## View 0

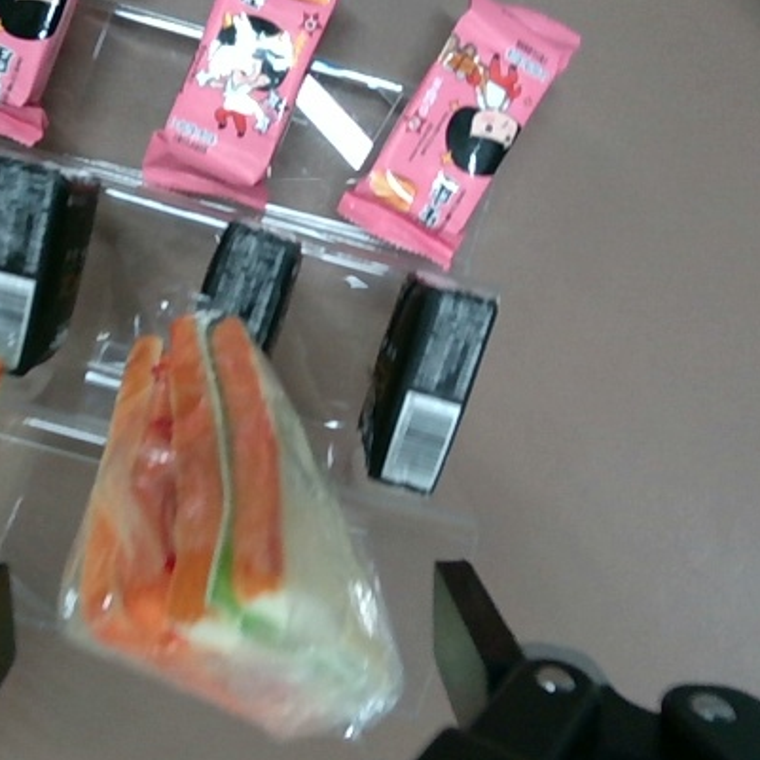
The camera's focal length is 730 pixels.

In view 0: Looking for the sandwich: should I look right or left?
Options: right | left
left
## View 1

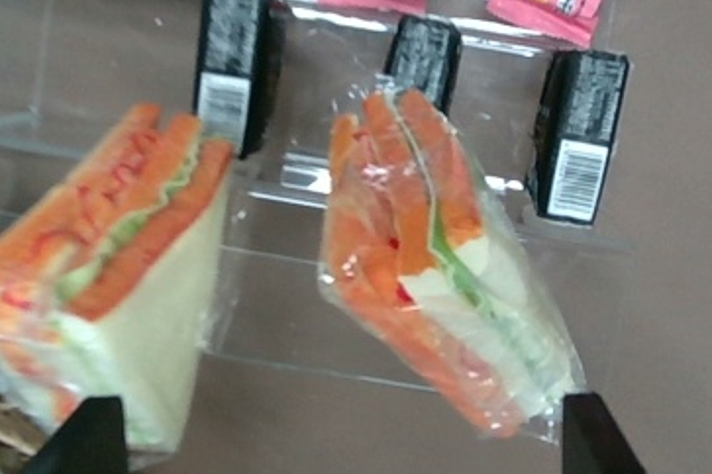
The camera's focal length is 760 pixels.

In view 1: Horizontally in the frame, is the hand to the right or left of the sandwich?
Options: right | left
right
